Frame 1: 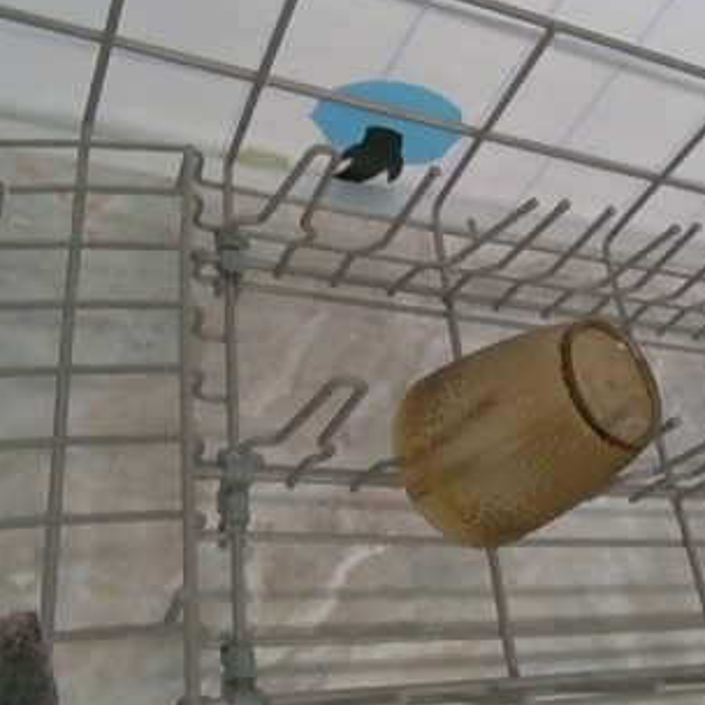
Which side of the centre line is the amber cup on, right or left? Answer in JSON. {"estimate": "right"}
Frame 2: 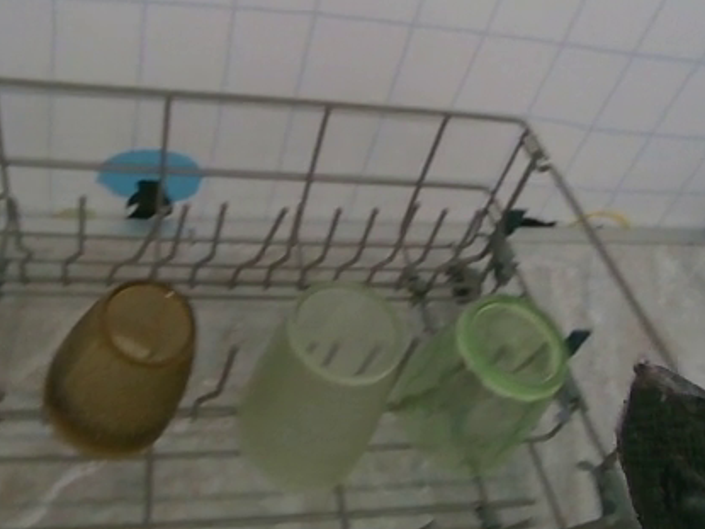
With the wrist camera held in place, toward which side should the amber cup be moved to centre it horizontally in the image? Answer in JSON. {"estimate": "right"}
